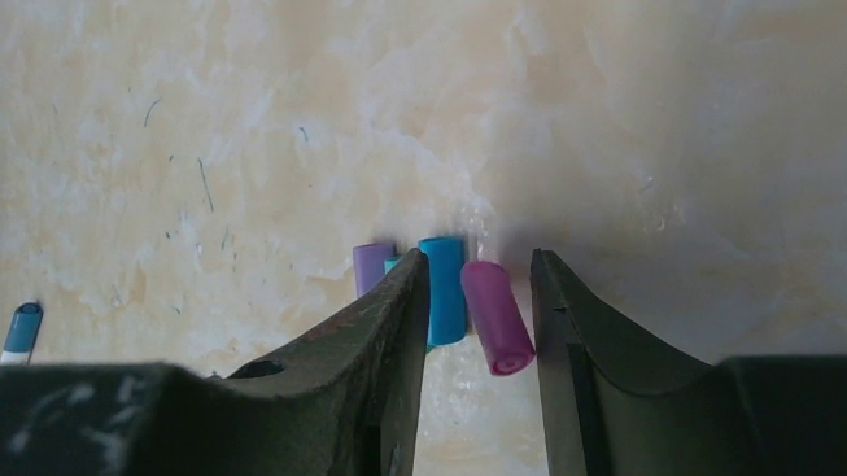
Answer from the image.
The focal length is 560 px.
what's the side-to-side gap from the fingers to the loose magenta cap @ 497,315
right: 0.3 cm
